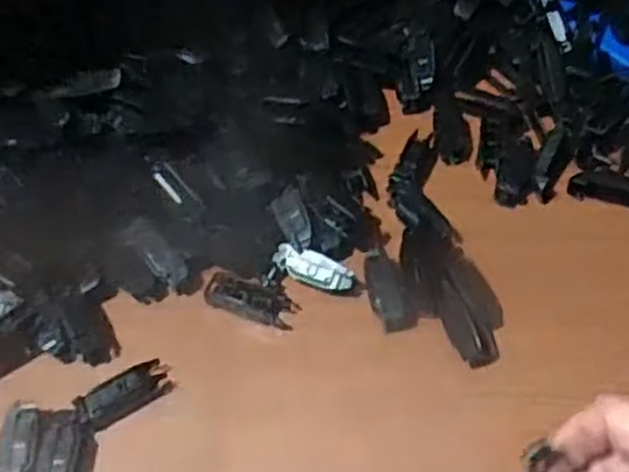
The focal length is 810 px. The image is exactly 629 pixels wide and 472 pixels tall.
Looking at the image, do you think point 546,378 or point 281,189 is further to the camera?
point 281,189

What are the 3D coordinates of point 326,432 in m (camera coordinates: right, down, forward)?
(0.006, 0.102, 0.420)

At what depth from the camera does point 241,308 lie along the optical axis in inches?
18.15

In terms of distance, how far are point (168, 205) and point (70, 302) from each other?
77mm

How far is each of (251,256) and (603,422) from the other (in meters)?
0.233

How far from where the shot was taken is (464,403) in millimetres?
424

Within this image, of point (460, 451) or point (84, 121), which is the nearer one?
point (460, 451)

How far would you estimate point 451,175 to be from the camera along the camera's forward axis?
513 millimetres

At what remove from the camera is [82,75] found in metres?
0.509

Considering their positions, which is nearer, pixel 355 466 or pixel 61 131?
pixel 355 466

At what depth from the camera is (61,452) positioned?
41.0 centimetres

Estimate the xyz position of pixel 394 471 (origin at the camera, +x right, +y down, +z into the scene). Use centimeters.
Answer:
(4.0, 11.8, 40.2)

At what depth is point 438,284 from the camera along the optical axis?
44.7 cm

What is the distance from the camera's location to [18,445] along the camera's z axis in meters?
0.413

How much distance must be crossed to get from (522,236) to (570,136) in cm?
8.0

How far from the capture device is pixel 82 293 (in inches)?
18.50

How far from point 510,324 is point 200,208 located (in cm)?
19.1

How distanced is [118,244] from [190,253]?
0.140 feet

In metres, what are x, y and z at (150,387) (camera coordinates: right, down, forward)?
(-0.088, 0.081, 0.438)

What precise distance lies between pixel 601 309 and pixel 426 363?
0.101 m

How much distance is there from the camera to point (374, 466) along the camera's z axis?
405 mm
